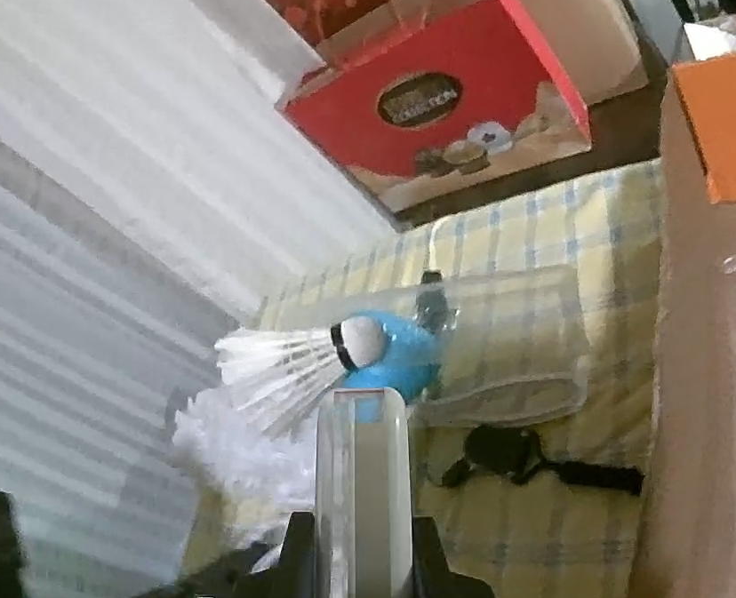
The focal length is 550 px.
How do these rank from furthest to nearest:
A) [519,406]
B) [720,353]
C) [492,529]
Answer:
[519,406] > [492,529] > [720,353]

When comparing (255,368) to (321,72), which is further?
(321,72)

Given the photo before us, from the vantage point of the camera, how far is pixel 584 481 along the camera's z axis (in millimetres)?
232

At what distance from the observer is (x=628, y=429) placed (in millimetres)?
236

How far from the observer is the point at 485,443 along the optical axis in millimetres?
276

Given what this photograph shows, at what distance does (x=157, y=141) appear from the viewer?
0.509 metres

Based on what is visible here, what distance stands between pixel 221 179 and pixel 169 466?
342 millimetres

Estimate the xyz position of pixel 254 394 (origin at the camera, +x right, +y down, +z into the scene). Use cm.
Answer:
(-5.8, 4.8, 27.2)

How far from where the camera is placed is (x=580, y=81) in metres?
0.650

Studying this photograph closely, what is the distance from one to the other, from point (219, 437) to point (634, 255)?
29.1cm

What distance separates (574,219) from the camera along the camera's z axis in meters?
0.336

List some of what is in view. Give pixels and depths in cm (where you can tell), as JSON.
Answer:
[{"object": "clear plastic bag", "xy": [516, 330]}, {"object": "white case", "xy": [361, 509], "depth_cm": 9.9}, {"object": "shuttlecock", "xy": [285, 365], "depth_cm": 27.4}, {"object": "small black strap", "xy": [516, 460], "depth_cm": 26.0}]

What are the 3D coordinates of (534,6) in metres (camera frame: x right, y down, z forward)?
(0.199, -0.364, 0.580)

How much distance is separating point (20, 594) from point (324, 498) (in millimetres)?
196

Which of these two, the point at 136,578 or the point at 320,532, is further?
the point at 136,578

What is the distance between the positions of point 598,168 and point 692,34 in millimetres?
221

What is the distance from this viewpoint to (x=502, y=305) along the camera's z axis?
33.6 cm

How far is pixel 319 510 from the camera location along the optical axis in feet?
0.333
